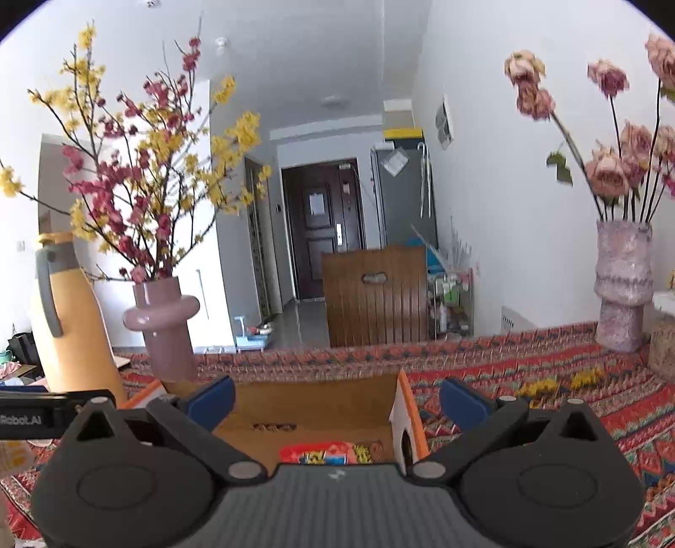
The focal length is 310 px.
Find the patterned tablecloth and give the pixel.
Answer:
(548, 379)

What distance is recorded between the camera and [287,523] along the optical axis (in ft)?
0.135

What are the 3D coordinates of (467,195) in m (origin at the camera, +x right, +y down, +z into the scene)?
(0.800, -0.679, 1.754)

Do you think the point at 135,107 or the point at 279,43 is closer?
the point at 135,107

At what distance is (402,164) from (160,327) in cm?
281.1

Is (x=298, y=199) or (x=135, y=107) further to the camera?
(x=298, y=199)

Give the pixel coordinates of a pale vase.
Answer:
[624,286]

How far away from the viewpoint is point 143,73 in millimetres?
1803

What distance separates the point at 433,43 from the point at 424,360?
7.647 ft

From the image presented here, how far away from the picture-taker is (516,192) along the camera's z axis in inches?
42.68

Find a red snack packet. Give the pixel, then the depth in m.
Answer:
[325,453], 0.271 m

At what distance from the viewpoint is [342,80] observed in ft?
8.788

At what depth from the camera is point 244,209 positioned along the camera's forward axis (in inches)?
127.86

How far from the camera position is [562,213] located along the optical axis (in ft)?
2.528

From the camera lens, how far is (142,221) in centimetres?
38.4

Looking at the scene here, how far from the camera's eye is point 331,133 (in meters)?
4.102

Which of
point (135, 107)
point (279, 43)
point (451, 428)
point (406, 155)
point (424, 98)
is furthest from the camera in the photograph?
point (406, 155)

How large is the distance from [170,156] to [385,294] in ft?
2.864

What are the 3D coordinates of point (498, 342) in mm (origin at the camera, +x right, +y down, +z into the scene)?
(312, 75, 554)

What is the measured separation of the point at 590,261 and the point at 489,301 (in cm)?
93.5
